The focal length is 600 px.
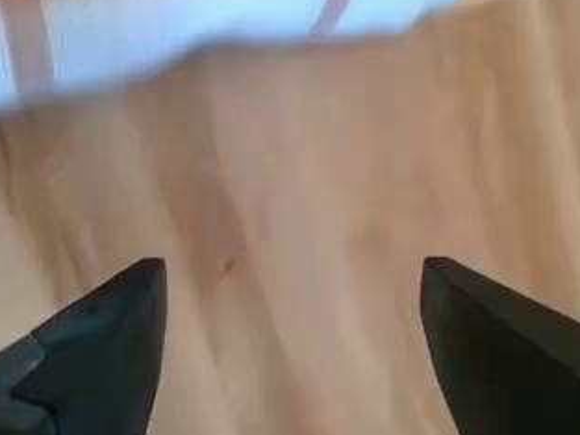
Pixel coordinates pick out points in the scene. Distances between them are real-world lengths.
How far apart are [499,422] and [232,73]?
10.4cm

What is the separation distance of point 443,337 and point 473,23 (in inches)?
4.46

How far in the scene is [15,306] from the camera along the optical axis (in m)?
0.142

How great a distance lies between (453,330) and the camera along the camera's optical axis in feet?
0.315

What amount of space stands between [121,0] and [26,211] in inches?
2.16

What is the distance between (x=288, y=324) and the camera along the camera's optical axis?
170mm

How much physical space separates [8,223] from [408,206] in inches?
4.29

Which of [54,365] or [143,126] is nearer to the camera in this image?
[54,365]

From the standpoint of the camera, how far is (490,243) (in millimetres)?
191

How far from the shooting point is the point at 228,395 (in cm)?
16.6

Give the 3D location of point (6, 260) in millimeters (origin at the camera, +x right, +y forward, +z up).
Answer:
(-68, 139, -10)

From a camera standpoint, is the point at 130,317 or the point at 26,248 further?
the point at 26,248

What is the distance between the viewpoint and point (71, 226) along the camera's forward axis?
14.4cm

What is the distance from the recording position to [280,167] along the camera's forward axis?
162 millimetres

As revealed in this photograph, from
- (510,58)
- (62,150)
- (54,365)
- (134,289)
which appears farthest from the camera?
(510,58)

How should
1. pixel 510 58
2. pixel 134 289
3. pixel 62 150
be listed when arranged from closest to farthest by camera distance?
1. pixel 134 289
2. pixel 62 150
3. pixel 510 58

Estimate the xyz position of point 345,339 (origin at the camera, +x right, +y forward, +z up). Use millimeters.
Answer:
(16, 177, -35)

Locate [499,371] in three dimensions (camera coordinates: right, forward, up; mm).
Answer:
(28, 84, -21)

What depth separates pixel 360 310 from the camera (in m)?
0.178

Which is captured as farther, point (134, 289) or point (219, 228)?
point (219, 228)

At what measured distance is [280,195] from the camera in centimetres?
16.3

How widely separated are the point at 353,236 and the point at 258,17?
66 mm

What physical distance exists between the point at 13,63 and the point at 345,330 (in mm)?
113
